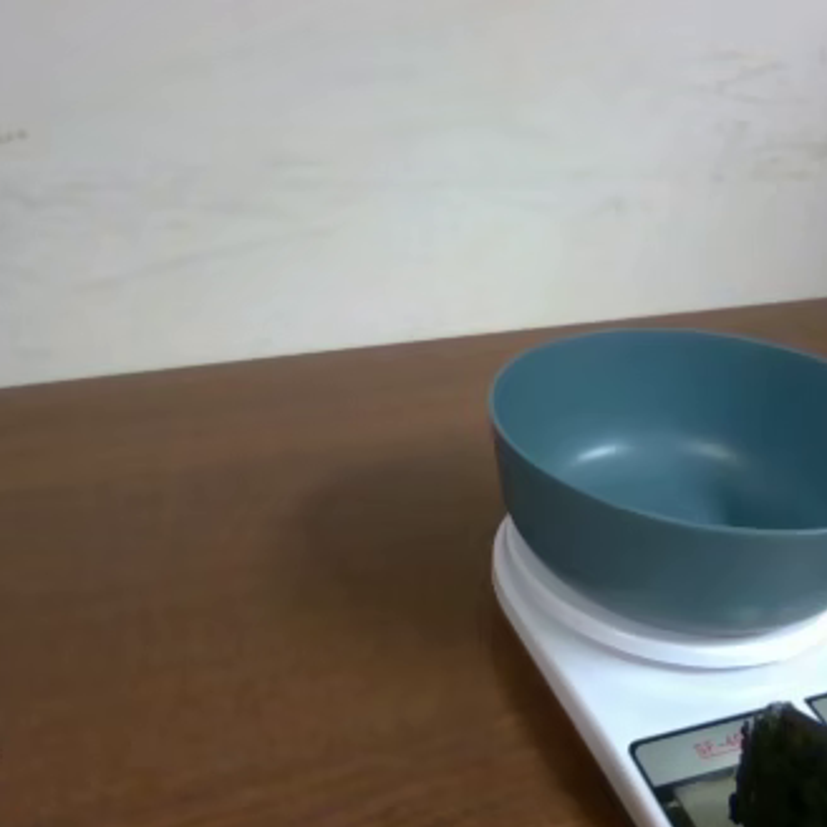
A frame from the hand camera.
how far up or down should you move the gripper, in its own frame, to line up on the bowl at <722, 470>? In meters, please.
0.105 m down
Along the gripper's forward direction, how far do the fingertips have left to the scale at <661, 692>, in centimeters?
approximately 16.2 cm
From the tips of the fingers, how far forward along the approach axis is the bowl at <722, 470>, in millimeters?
approximately 275 mm
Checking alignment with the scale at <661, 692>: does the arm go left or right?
right
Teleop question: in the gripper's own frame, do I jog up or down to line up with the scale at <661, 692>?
down
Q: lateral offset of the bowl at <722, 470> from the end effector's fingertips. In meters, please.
0.165 m right
